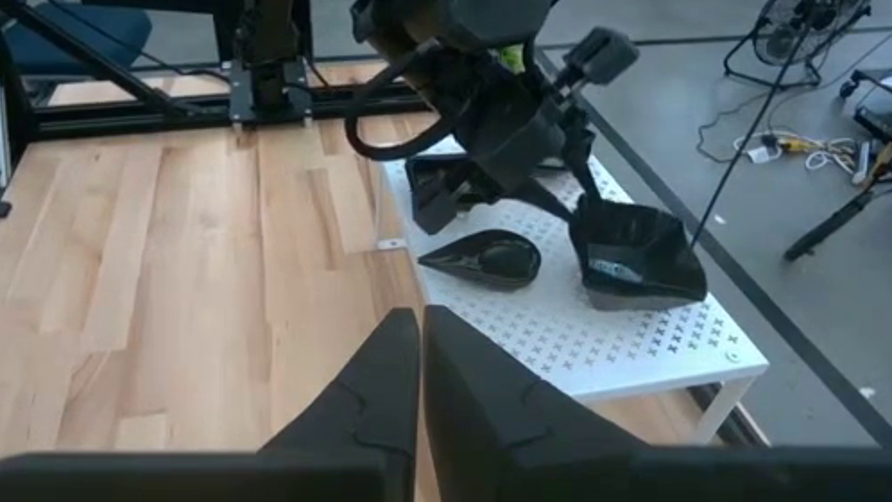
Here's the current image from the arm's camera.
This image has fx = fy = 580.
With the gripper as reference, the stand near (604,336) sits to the right.
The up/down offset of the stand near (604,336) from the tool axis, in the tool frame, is 161 millimeters down.
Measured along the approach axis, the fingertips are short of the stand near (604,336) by 266 millimeters.
